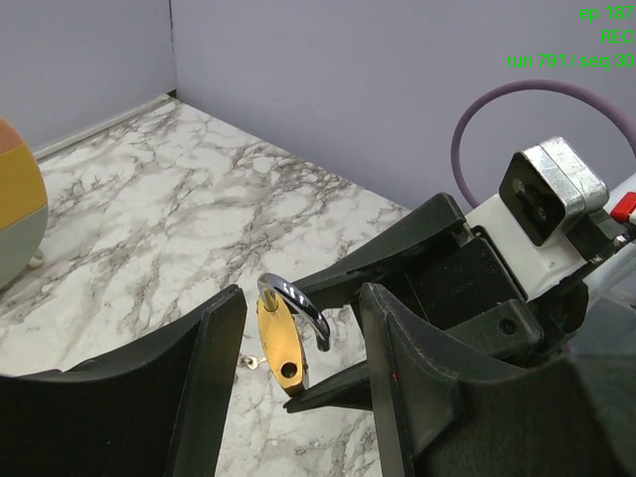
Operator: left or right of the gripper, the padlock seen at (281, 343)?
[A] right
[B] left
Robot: [B]
